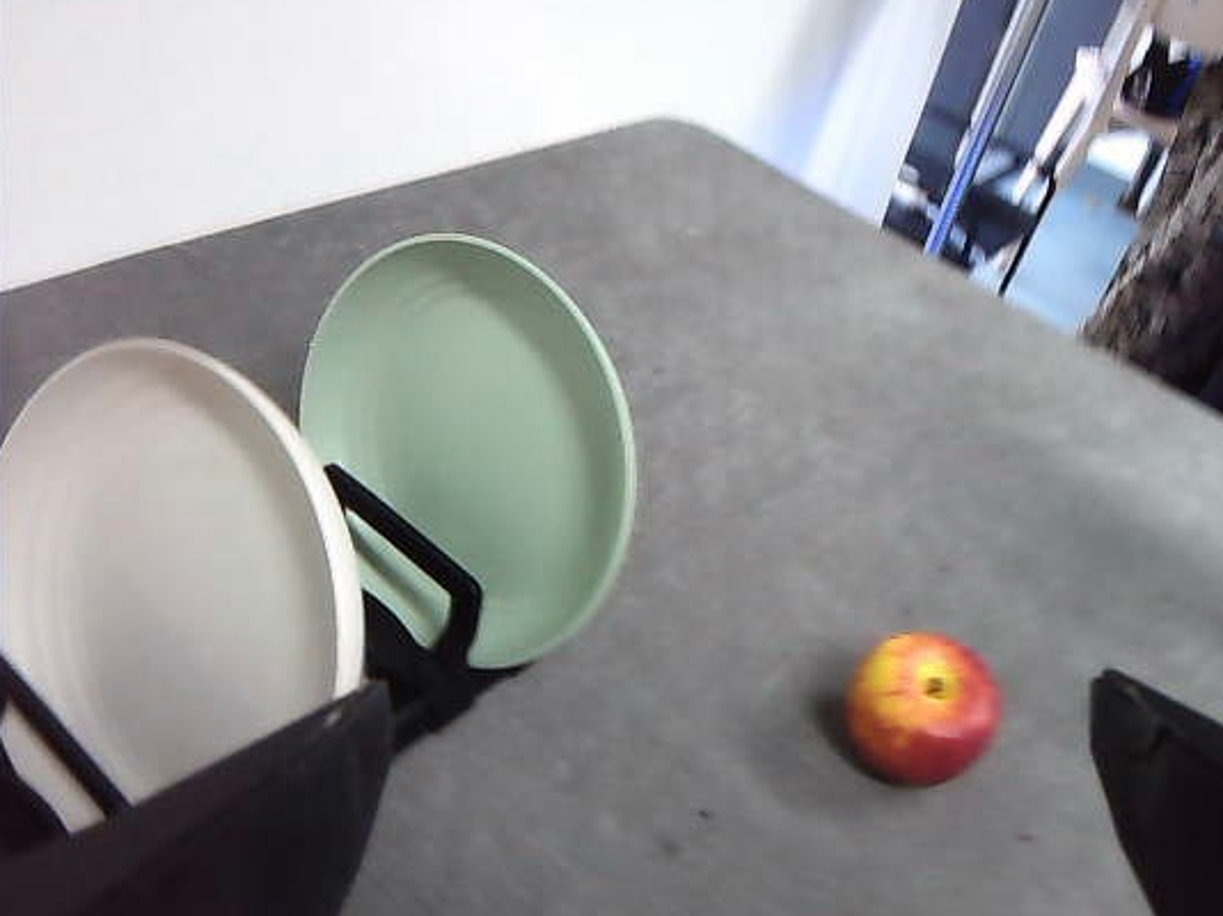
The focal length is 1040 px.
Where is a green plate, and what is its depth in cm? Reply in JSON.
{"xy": [463, 390], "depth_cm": 50.2}
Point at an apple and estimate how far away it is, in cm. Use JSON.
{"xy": [921, 695], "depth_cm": 49.9}
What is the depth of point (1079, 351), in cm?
91.3
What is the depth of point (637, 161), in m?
0.98
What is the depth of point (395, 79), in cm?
78.7
